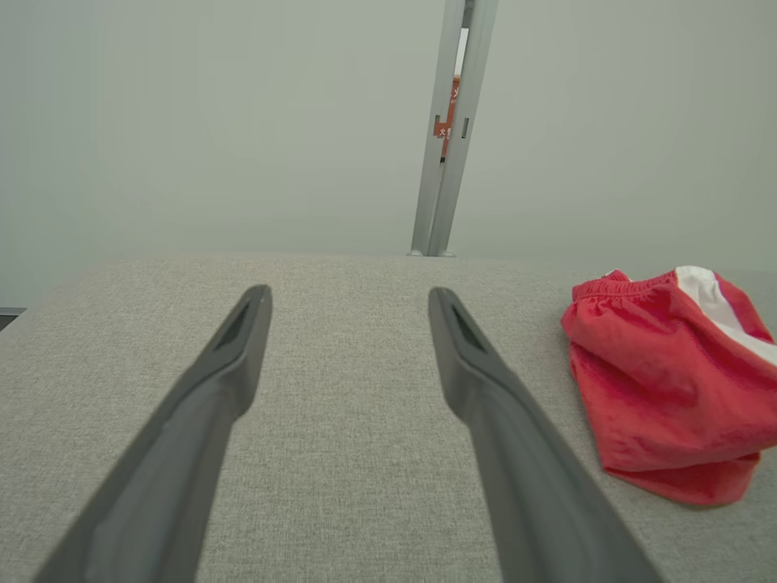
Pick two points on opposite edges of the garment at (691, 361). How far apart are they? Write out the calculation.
Physical span ≈ 13.7 cm
Edges: (613, 474), (740, 291)
Span in the image = sqrt((740 - 613)^2 + (474 - 291)^2) = 223 px
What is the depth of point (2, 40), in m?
0.616
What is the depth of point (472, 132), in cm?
71.0
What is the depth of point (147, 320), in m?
0.351
